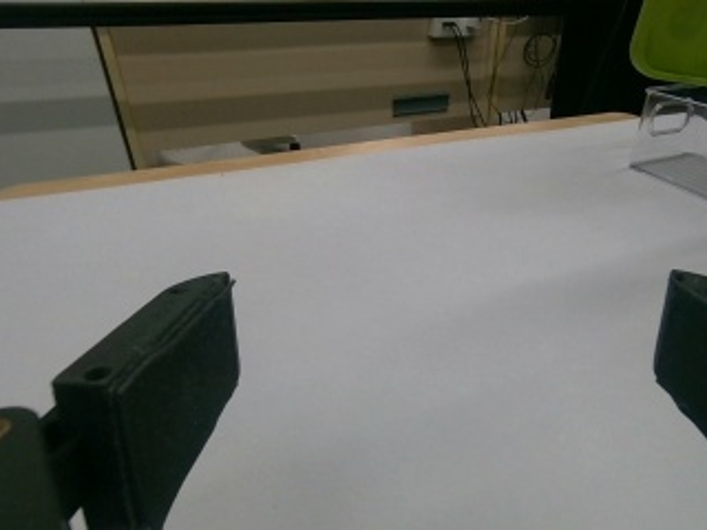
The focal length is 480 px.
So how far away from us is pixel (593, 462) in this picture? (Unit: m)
Close to 0.176 m.
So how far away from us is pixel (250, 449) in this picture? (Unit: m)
Close to 0.192 m.
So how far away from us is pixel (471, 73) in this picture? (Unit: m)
Close to 1.612 m.
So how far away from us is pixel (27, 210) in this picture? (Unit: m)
Close to 0.385 m.
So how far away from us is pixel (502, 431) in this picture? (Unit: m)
Close to 0.191 m.
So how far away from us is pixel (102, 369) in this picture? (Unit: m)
Close to 0.065 m.
